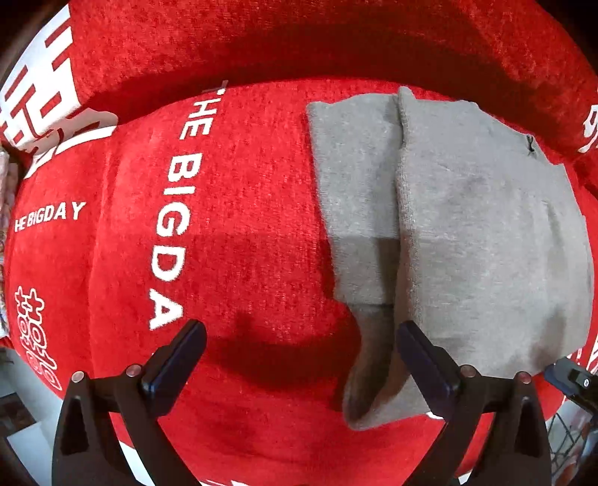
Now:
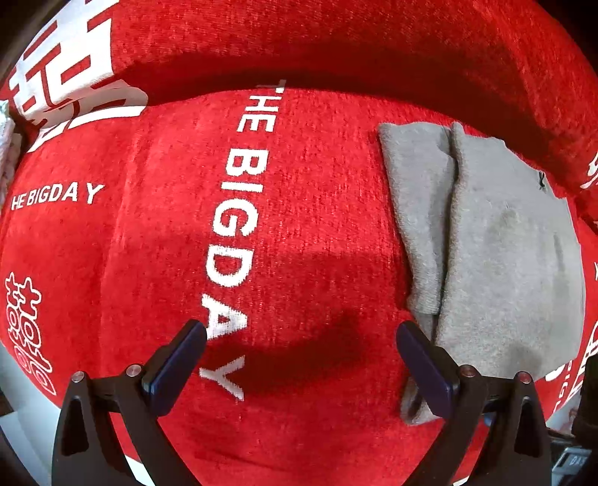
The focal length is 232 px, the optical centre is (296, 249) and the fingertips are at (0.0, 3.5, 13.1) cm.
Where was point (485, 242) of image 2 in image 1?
[440, 216]
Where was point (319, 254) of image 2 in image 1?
[239, 245]
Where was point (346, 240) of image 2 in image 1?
[266, 229]
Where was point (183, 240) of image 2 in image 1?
[136, 244]
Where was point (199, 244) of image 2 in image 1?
[147, 246]
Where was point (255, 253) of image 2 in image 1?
[186, 249]
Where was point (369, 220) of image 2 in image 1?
[292, 205]
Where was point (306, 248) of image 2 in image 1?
[228, 240]
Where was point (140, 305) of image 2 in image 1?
[112, 303]
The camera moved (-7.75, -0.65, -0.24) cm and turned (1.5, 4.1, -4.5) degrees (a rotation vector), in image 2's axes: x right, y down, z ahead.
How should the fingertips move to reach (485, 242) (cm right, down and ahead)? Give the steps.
In image 1: (440, 216)
Lens distortion: too large to triangulate
Estimated depth ≈ 17.1 cm
Right of the camera ≈ 18.5 cm
Down from the camera ≈ -0.7 cm
Offset = (right, down, depth) - fingertips = (18.5, -0.7, 17.1) - (0.0, 3.5, 13.1) = (18.5, -4.2, 4.0) cm
Between the fingers? no
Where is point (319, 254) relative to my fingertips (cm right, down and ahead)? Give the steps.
In image 1: (239, 245)
Lens distortion: small
Corrected for the turn = (239, 245) rotated by (-1.5, -4.1, 4.5) degrees = (221, 246)
Disparity in x = 221 - 319 = -98 px
Pixels from centre = 221 - 296 = -75 px
Depth = (focal length · move right - pixels from centre · move ahead) / disparity = (232 · (-7.75) - (-75) · (-0.24)) / (-98) = (-1798 - 18) / (-98) = -1816 / (-98) = 18.5 cm
Right of the camera = (x - centre x) · depth / focal length = (319 - 296) · 18.5 / 232 = 1.8 cm
Down from the camera = (y - centre y) · depth / focal length = (254 - 249) · 18.5 / 232 = 0.4 cm
Offset = (right, down, depth) - fingertips = (1.8, 0.4, 18.5) - (0.0, 3.5, 13.1) = (1.8, -3.1, 5.4) cm
Between the fingers? no
